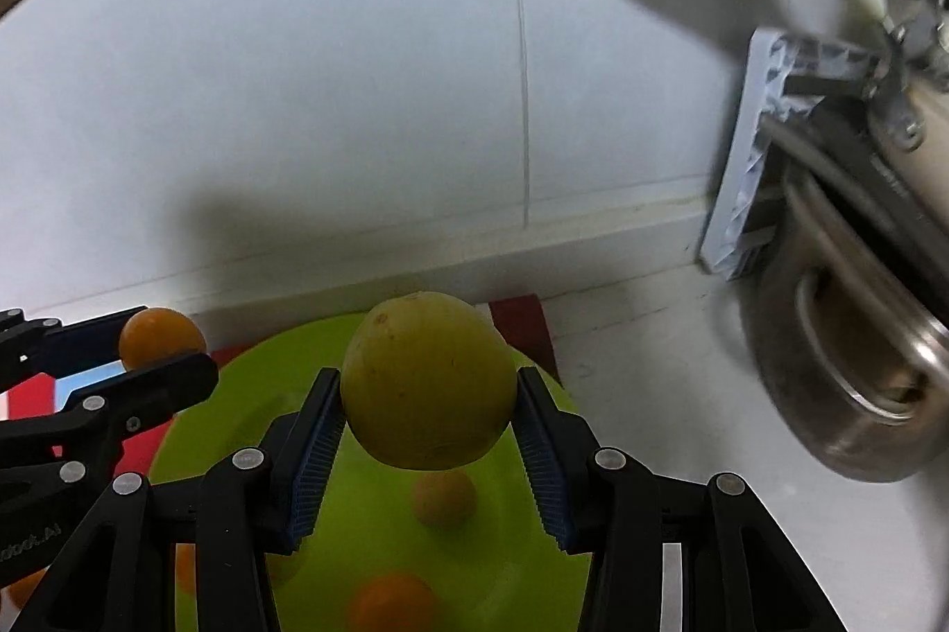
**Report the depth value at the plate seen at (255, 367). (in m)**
Somewhere near 0.220 meters.

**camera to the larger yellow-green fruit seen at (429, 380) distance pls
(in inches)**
It's 3.6 inches away.

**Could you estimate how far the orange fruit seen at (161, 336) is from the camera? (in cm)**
The depth is 13.1 centimeters.

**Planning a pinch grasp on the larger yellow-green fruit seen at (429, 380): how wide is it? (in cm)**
4.3 centimeters wide.

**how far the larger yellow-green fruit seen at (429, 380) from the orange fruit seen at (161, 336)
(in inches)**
Just about 4.1 inches.

